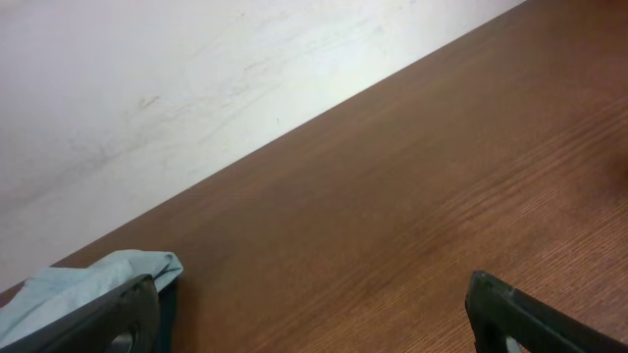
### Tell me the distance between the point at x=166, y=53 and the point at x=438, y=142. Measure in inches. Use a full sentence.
The segment joining the point at x=166, y=53 and the point at x=438, y=142 has a length of 17.5 in.

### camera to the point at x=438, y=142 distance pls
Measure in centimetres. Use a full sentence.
Measured from the camera, the point at x=438, y=142 is 42.9 cm away.

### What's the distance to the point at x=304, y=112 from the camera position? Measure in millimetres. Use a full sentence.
Looking through the camera, the point at x=304, y=112 is about 643 mm away.

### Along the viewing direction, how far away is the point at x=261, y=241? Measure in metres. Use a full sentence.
The point at x=261, y=241 is at a depth of 0.402 m.

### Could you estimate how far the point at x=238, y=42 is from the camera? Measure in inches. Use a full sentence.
The camera is separated from the point at x=238, y=42 by 21.5 in.

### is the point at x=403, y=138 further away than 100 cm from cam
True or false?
False

